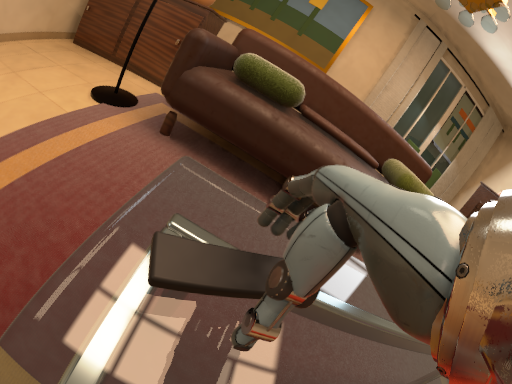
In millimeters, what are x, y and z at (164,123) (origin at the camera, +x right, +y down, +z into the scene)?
(-516, -386, 1196)

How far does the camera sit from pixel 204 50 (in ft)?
3.279

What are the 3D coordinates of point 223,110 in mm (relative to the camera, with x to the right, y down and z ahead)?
(-159, -399, 1077)

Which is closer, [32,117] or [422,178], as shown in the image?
[32,117]

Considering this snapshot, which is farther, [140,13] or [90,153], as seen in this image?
[140,13]

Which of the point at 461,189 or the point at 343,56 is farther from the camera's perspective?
the point at 461,189

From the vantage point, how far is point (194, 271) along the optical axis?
17.5cm

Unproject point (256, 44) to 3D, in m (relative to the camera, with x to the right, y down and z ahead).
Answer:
(0.004, -1.125, 1.518)

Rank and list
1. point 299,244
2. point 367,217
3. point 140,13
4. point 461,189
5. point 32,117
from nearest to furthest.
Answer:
point 367,217, point 299,244, point 32,117, point 140,13, point 461,189

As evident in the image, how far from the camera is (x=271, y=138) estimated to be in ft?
3.637

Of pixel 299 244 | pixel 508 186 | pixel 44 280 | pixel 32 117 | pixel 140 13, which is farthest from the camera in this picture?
pixel 508 186

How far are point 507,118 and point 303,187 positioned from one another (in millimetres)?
5333

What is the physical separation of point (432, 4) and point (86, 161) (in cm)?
417.1

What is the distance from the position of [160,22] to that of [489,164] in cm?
550.6

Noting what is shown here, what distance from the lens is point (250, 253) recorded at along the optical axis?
8.97 inches

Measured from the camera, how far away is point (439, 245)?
0.154ft

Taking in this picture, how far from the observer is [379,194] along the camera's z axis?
82 mm

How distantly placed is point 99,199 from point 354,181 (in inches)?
31.88

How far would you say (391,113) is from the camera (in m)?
2.956

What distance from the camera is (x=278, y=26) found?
2699 mm

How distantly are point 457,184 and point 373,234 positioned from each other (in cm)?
486.5

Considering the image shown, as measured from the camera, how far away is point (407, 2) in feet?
7.035

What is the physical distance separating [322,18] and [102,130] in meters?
3.187
